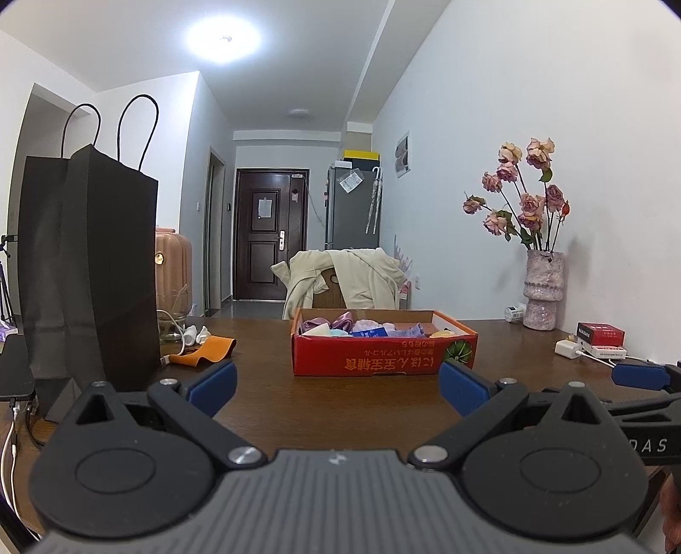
Query: The orange cloth is it farther from camera than point (582, 154)? (Y/N)
Result: N.
Query: Find a red cardboard box. Give the pixel, then the depth in inches.
Result: (383, 356), 20.0 inches
Query: Camera distance of point (307, 407) in inches?
Result: The depth is 15.8 inches.
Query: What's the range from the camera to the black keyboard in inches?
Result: This image doesn't seem to have a black keyboard in it.
Query: Where along the depth axis is point (144, 329), counting from the camera in inches?
Result: It's about 16.5 inches away.
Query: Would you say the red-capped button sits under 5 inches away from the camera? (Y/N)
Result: No red-capped button in view, so I can't say.
